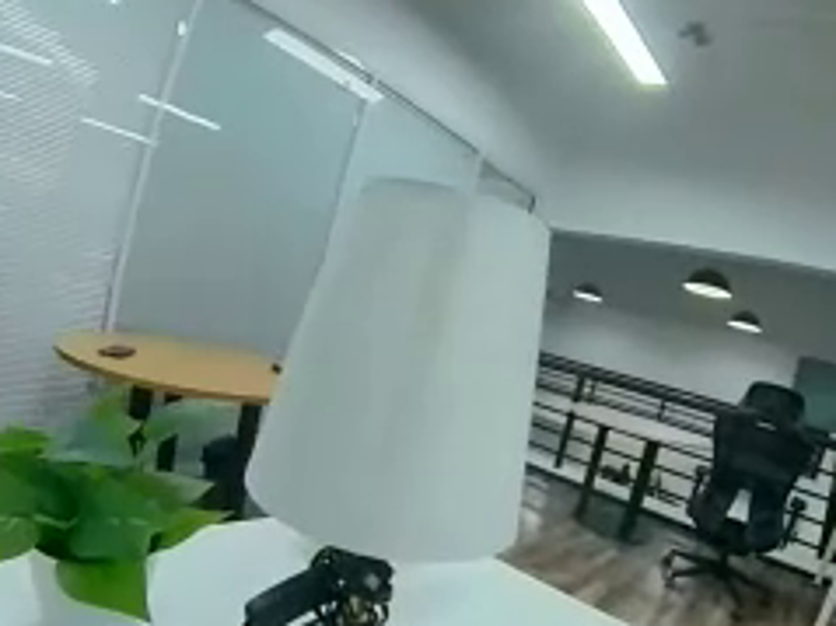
**For the shade @ (390, 449), is its width over 20 centimeters? (Y/N)**
N

**What is the longest measurement of the shade @ (390, 449)? Tell me briefly.**
Around 16.4 centimeters long.

